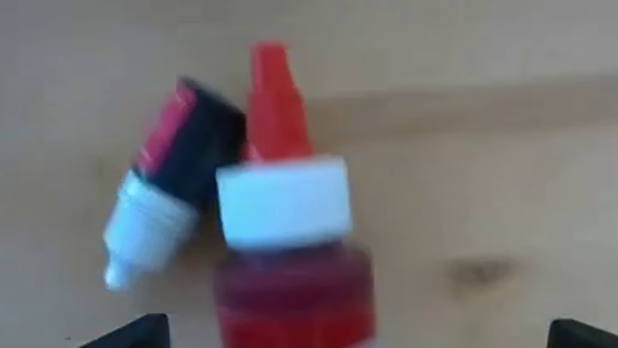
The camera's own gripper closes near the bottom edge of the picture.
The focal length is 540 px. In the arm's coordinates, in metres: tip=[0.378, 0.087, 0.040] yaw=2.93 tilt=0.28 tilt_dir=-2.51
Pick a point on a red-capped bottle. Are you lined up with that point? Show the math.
Red-capped bottle: pixel (295, 281)
Spot straight below the gripper: (362, 338)
Error right in the picture ≈ -0.014 m
Error up in the picture ≈ 0.013 m
Picture right, in the arm's axes = (cos(yaw), sin(yaw)) = (cos(2.93), sin(2.93)) = (-0.978, 0.210)
Picture up, in the arm's axes = (-sin(yaw), cos(yaw)) = (-0.210, -0.978)
Move = error right × picture right + error up × picture up = -0.014 × (-0.978, 0.210) + 0.013 × (-0.210, -0.978) = (0.011, -0.016) m
Goal = tip + move = (0.378, 0.087) + (0.011, -0.016) = (0.389, 0.071) m
Length of the move = √(0.011² + (-0.016)²) = 0.019 m
Lined up (within 0.02 m)? 0.019 < 0.02, so yes
